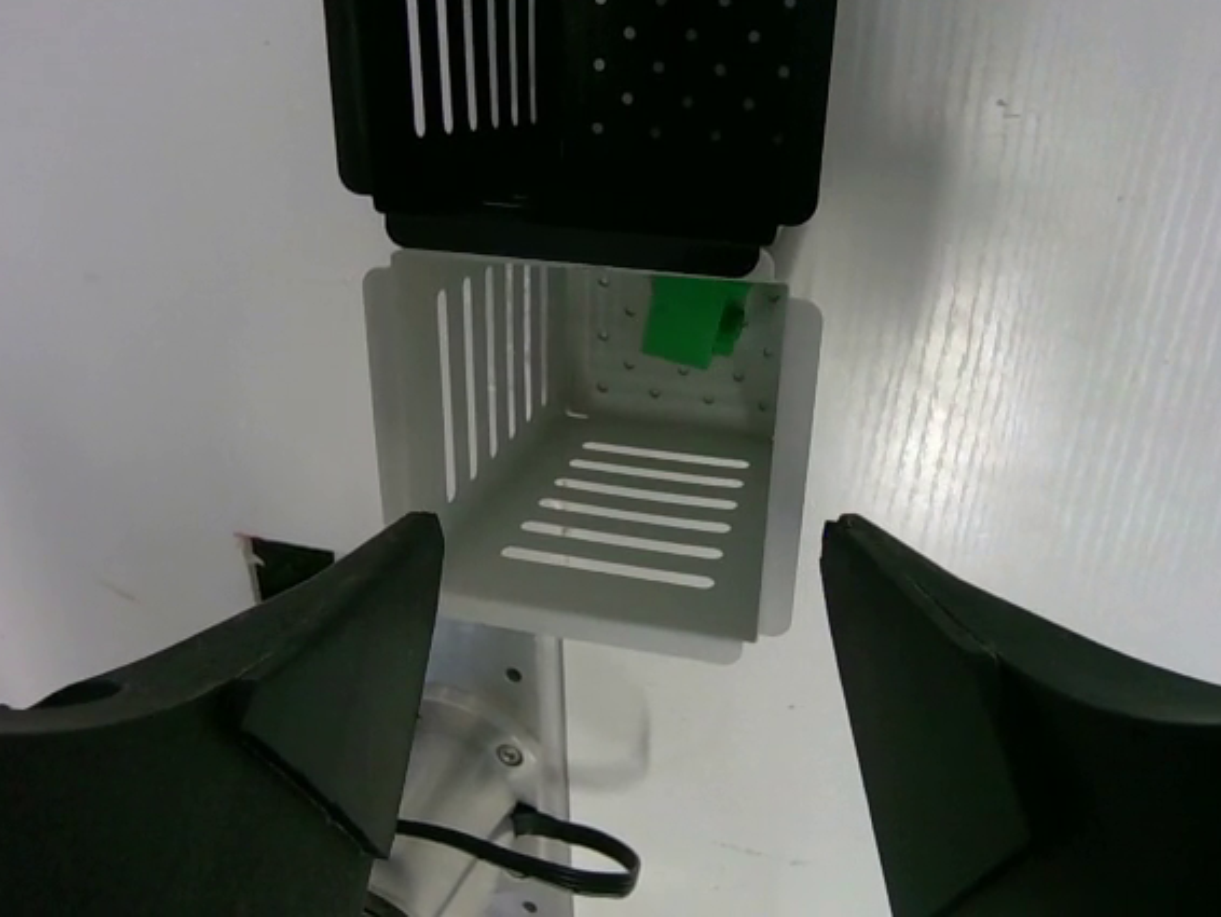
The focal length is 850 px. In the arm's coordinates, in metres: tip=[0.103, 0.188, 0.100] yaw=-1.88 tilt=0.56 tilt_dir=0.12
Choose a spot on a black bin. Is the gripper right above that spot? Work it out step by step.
Black bin: pixel (579, 70)
Spot straight below the gripper: (730, 350)
Error right in the picture: about -0.045 m
Error up in the picture: about 0.078 m
Picture right, in the arm's axes = (cos(yaw), sin(yaw)) = (cos(-1.88), sin(-1.88)) = (-0.304, -0.953)
Picture up, in the arm's axes = (-sin(yaw), cos(yaw)) = (0.953, -0.304)
Move = error right * picture right + error up * picture up = -0.045 * (-0.304, -0.953) + 0.078 * (0.953, -0.304) = (0.088, 0.019) m
Goal = tip + move = (0.103, 0.188) + (0.088, 0.019) = (0.191, 0.207) m
Length of the move = sqrt(0.088^2 + 0.019^2) = 0.090 m
Lined up (within 0.02 m)? 0.090 >= 0.02, so no
